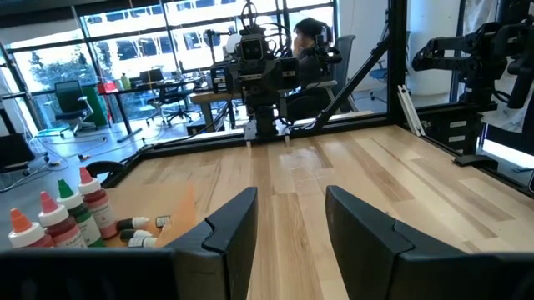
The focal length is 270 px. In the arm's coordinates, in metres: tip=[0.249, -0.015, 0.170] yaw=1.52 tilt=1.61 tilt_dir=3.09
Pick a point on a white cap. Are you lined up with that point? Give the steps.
White cap: pixel (22, 238)
Spot straight below the gripper: below the picture
Error right in the picture ≈ -0.287 m
Error up in the picture ≈ 0.144 m
Picture right, in the arm's axes = (cos(yaw), sin(yaw)) = (cos(1.52), sin(1.52)) = (0.051, 0.999)
Picture up, in the arm's axes = (-sin(yaw), cos(yaw)) = (-0.999, 0.051)
Move = error right × picture right + error up × picture up = -0.287 × (0.051, 0.999) + 0.144 × (-0.999, 0.051) = (-0.158, -0.279) m
New position = tip + move = (0.249, -0.015) + (-0.158, -0.279) = (0.091, -0.294) m
Length of the move = √((-0.158)² + (-0.279)²) = 0.321 m
Lined up (within 0.02 m)? 0.321 ≥ 0.02, so no
